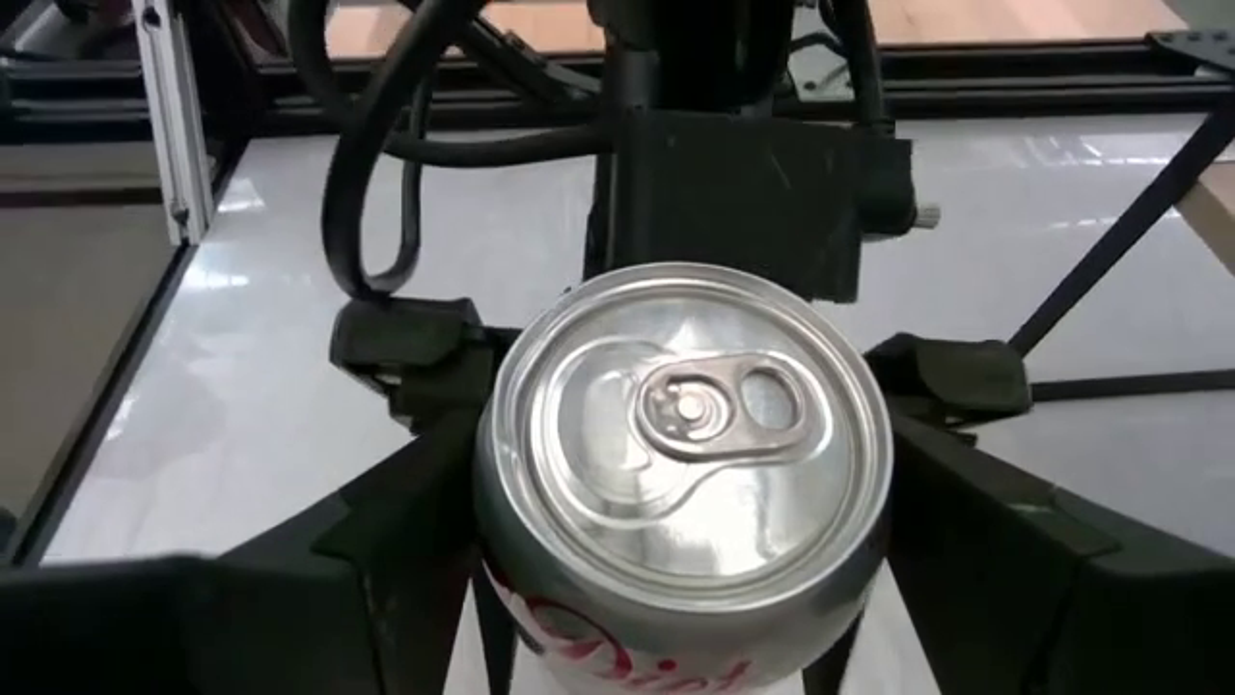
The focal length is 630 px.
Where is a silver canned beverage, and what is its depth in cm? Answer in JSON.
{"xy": [684, 446], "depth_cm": 8.2}
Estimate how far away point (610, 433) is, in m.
0.084
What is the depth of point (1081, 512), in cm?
6.9
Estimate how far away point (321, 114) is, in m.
0.454
